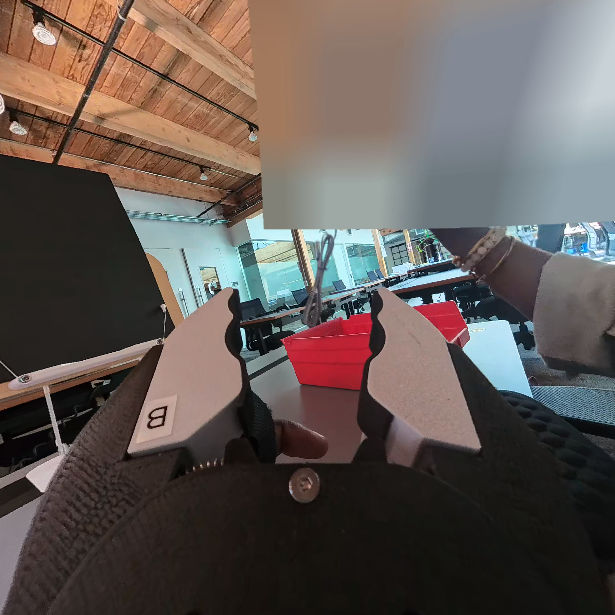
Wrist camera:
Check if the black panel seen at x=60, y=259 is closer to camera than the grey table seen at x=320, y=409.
no
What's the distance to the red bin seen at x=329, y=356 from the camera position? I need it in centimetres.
Estimated at 45.7 centimetres.
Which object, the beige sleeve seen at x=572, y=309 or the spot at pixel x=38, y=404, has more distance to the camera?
The spot at pixel x=38, y=404.
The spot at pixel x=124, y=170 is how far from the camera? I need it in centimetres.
Somewhere near 396.2 centimetres.
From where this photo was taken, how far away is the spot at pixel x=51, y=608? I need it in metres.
It's roughly 0.038 metres from the lens.
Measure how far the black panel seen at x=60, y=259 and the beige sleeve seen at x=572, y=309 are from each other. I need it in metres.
My estimate is 0.744 metres.
